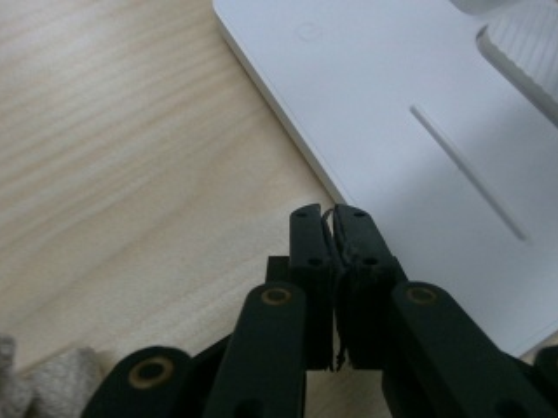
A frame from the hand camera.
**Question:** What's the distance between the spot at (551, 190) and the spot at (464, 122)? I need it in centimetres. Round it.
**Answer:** 3 centimetres

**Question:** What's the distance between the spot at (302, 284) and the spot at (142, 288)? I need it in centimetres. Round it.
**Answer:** 6 centimetres

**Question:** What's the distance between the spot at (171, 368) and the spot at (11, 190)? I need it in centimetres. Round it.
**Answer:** 11 centimetres

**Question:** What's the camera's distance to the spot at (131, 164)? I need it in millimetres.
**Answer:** 136 millimetres

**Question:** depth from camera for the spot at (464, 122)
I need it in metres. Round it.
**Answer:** 0.12 metres

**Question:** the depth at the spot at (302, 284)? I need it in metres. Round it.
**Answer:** 0.08 metres

